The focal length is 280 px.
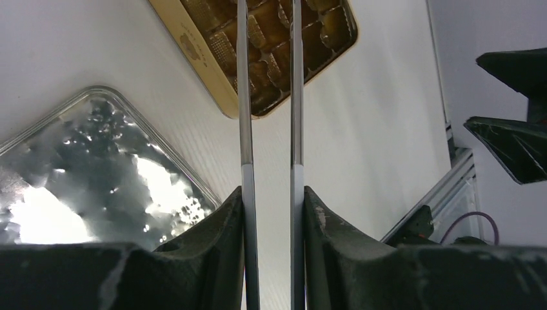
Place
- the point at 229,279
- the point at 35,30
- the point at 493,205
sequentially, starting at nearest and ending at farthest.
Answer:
1. the point at 229,279
2. the point at 35,30
3. the point at 493,205

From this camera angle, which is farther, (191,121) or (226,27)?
(191,121)

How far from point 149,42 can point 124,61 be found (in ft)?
0.096

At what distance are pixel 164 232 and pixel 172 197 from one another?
0.119 feet

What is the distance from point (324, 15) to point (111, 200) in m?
0.292

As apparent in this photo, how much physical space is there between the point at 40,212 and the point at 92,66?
130 mm

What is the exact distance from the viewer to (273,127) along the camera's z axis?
0.345 metres

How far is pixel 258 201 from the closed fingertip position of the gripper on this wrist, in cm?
19.8

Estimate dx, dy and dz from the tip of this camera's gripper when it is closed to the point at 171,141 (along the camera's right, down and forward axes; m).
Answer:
(-0.106, -0.034, 0.132)

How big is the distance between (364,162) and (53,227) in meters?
0.394

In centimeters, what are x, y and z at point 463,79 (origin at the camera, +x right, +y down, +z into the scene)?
(39.2, -16.1, 58.3)

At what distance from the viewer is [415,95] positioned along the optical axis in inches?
19.77

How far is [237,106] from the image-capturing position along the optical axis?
270 millimetres

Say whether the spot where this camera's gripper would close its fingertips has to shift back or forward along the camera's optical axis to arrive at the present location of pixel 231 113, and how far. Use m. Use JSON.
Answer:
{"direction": "forward", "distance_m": 0.147}

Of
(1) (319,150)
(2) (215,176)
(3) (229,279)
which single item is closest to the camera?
(3) (229,279)

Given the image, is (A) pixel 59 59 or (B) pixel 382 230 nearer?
(A) pixel 59 59

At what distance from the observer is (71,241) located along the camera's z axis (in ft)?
0.796

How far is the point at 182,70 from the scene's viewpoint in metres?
0.279

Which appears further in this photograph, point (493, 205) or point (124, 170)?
point (493, 205)

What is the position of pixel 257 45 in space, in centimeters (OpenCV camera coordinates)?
(-2.0, -10.9, 27.3)

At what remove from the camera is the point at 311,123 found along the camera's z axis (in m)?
0.377

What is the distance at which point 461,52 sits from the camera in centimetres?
56.2

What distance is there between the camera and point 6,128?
0.213m

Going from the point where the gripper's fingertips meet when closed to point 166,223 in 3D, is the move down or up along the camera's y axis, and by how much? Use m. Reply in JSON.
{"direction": "down", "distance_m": 0.050}

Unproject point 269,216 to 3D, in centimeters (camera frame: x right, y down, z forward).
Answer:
(-1.1, 7.7, 35.7)

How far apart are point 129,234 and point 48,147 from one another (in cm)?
10.3

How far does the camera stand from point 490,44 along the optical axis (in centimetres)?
51.7
